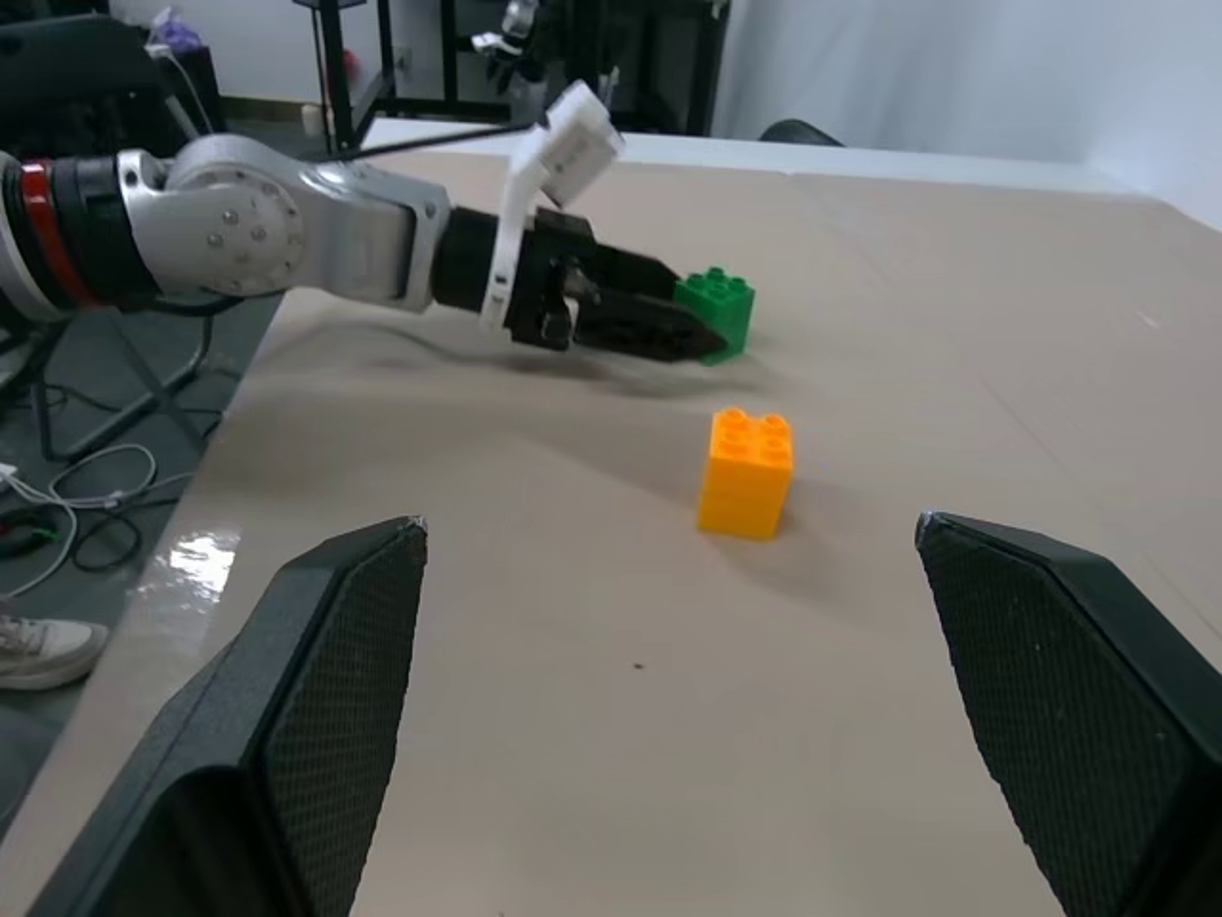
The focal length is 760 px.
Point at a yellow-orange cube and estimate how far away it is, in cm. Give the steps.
Position in the image: (749, 469)
Edge pixels: (738, 536), (757, 417)
Apparent span = √((757 − 738)² + (536 − 417)²) = 121 px
Actual span ≈ 4.6 cm
Distance from the camera = focal length × actual span ÷ apparent span = 760 × 4.6 ÷ 121 = 28.9 cm
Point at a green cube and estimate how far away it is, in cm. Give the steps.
Position in the image: (718, 297)
Edge pixels: (704, 273), (740, 351)
Apparent span = √((740 − 704)² + (351 − 273)²) = 86 px
Actual span ≈ 4.7 cm
Distance from the camera = focal length × actual span ÷ apparent span = 760 × 4.7 ÷ 86 = 41.5 cm
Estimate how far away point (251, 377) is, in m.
0.358
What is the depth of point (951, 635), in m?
0.093
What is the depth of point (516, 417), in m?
0.348
